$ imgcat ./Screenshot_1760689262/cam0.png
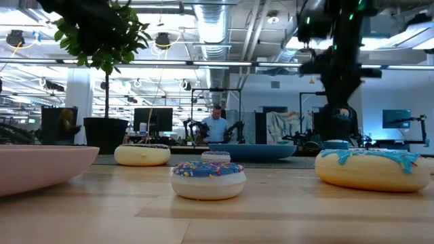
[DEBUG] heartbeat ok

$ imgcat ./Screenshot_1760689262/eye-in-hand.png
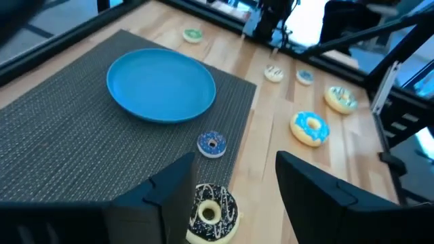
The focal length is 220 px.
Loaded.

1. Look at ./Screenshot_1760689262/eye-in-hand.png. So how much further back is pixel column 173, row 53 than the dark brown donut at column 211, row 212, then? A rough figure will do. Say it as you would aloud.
Eighteen centimetres.
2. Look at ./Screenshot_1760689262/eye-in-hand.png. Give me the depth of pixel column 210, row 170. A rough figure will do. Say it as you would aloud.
Thirty-six centimetres.
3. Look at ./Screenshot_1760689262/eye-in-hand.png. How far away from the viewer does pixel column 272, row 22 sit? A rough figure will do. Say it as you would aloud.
Sixty-three centimetres.
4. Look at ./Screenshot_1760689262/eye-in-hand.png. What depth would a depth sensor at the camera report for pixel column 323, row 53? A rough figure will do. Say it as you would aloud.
Seventy-one centimetres.
